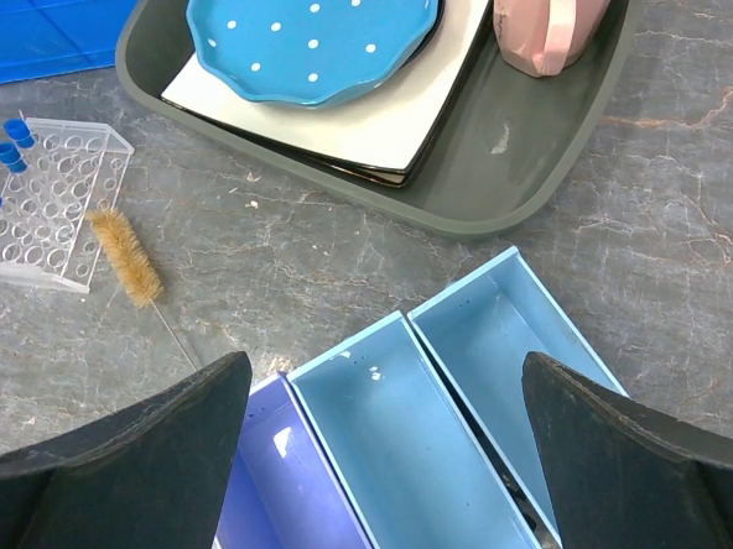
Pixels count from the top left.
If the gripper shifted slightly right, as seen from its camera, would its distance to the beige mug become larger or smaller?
smaller
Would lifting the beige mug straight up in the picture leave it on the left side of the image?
no
